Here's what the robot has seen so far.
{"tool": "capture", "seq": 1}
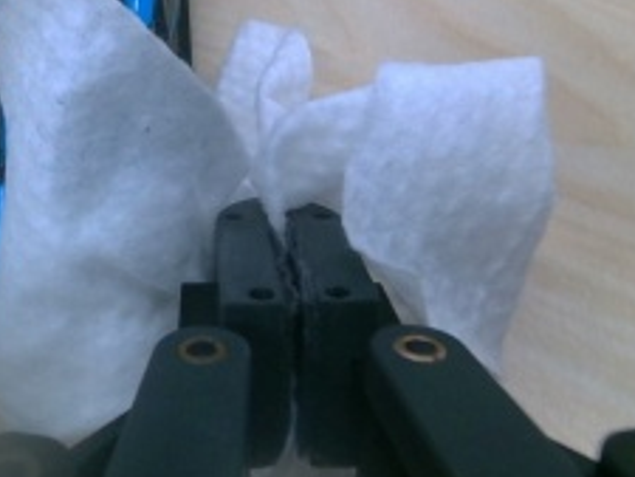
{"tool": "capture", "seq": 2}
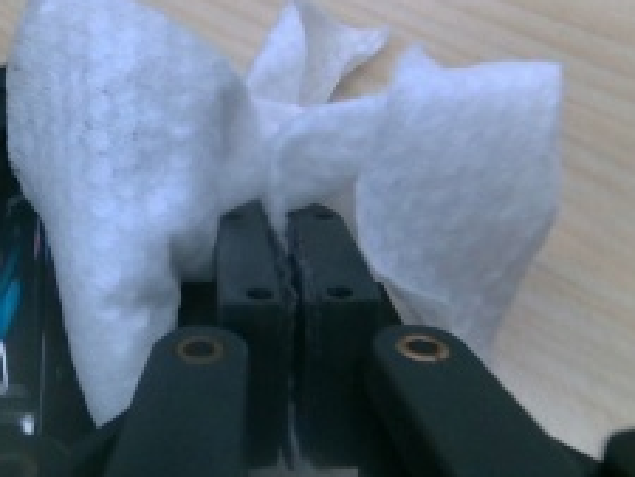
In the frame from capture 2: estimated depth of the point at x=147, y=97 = 3 inches
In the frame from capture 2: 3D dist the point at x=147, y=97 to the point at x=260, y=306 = 1 inch
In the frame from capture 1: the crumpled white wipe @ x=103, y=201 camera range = 3 inches
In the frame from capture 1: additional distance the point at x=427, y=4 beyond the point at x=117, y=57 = 3 inches
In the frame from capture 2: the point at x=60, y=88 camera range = 3 inches
